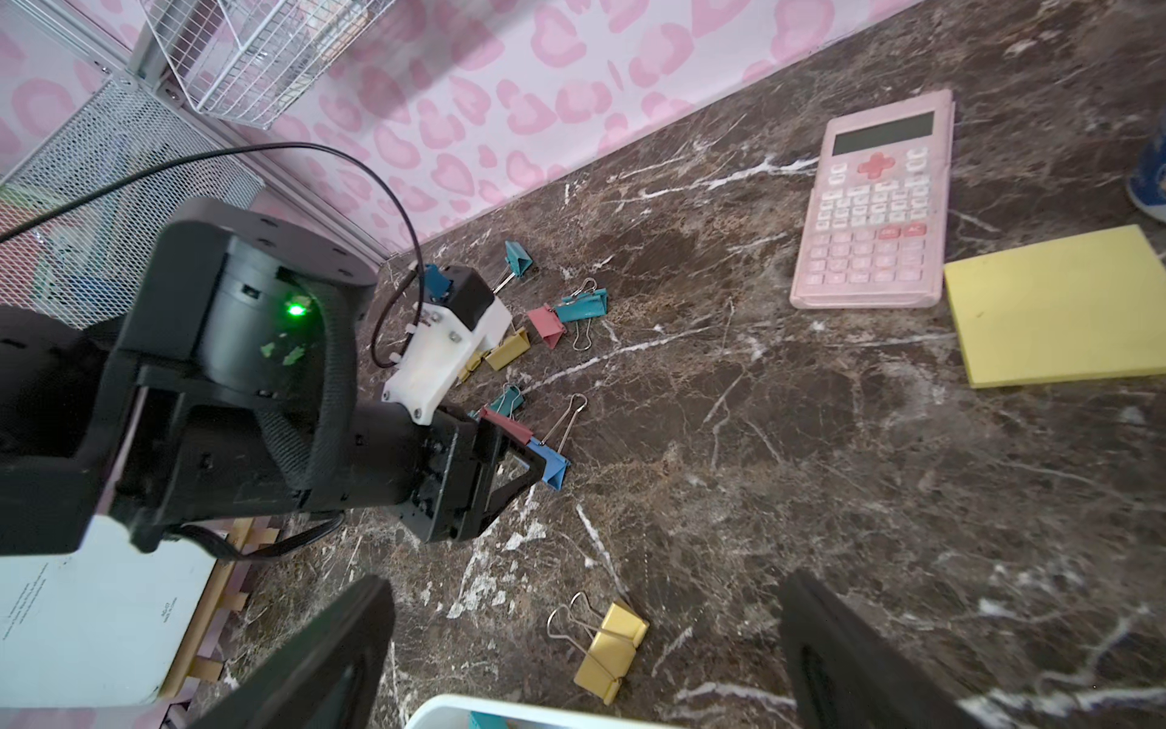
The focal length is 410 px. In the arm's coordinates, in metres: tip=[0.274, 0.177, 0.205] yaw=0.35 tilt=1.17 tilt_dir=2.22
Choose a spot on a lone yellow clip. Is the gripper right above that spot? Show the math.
Lone yellow clip: pixel (612, 651)
Spot straight below the gripper: (775, 644)
Gap right in the image ≈ -0.097 m
Gap up in the image ≈ -0.002 m
Image right, in the arm's axes = (cos(yaw), sin(yaw)) = (cos(0.35), sin(0.35)) = (0.939, 0.343)
Image up, in the arm's axes = (-sin(yaw), cos(yaw)) = (-0.343, 0.939)
Move = gap right · image right + gap up · image up = -0.097 · (0.939, 0.343) + (-0.002) · (-0.343, 0.939) = (-0.090, -0.035) m
Target = tip + move = (0.274, 0.177) + (-0.090, -0.035) = (0.184, 0.142) m
Distance to move = √((-0.090)² + (-0.035)²) = 0.097 m
Lined up (within 0.02 m)? 0.097 ≥ 0.02, so no
